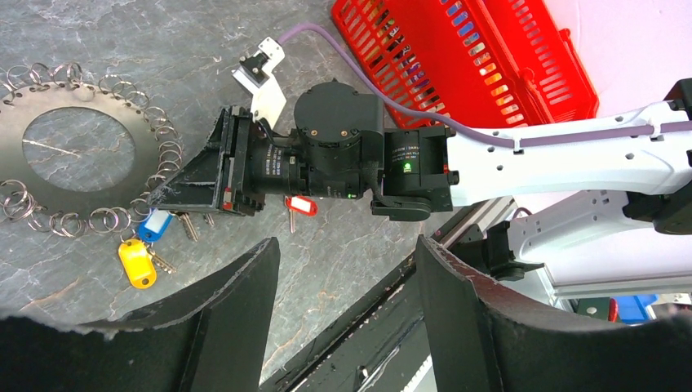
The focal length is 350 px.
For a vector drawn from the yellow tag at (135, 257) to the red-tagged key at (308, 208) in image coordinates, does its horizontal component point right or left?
Right
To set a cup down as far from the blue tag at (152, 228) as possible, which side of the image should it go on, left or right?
Right
